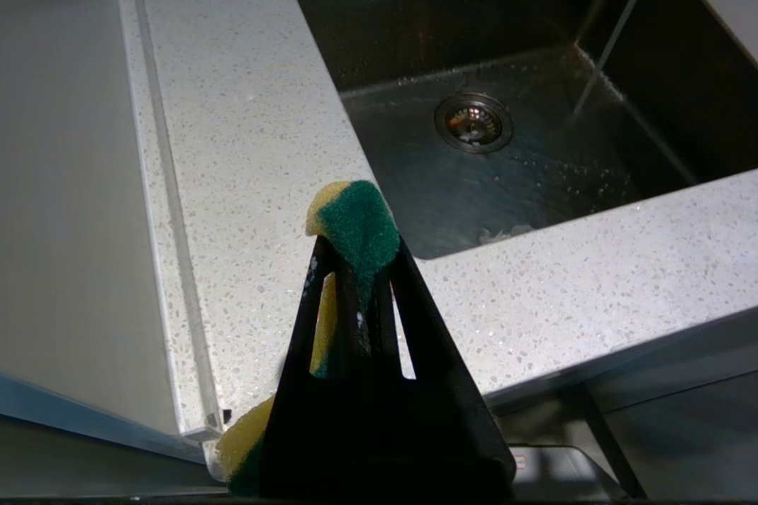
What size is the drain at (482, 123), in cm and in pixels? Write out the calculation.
True size: about 12.0 cm
Opposite edges: (435, 123), (512, 123)
Size in the image = 512 - 435 = 77 px
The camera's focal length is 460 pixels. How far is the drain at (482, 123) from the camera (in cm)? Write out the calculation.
Distance from the camera = focal length * true size / size in the image = 460 * 12.0 / 77 = 71.7 cm
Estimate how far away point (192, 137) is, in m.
0.399
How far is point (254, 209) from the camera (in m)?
0.369
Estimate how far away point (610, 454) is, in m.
1.013
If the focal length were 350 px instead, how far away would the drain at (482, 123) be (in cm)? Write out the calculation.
Distance from the camera = focal length * true size / size in the image = 350 * 12.0 / 77 = 54.5 cm
